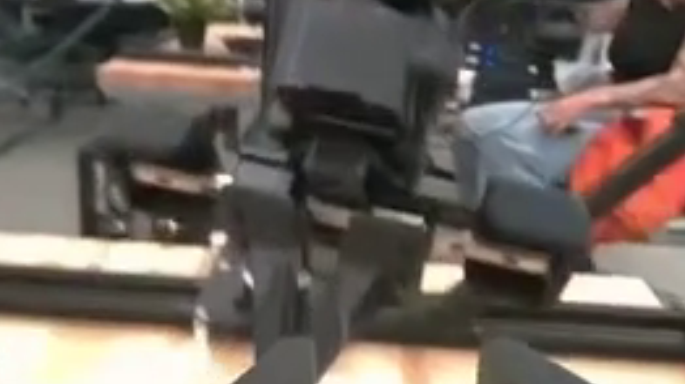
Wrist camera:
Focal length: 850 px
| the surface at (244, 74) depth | 191.3 cm |
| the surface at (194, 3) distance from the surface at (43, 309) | 160.2 cm |
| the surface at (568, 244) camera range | 31.2 cm |
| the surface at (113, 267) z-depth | 76.8 cm |
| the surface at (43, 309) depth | 70.1 cm |
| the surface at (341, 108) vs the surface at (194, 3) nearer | the surface at (341, 108) |
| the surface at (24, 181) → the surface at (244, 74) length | 189.9 cm |
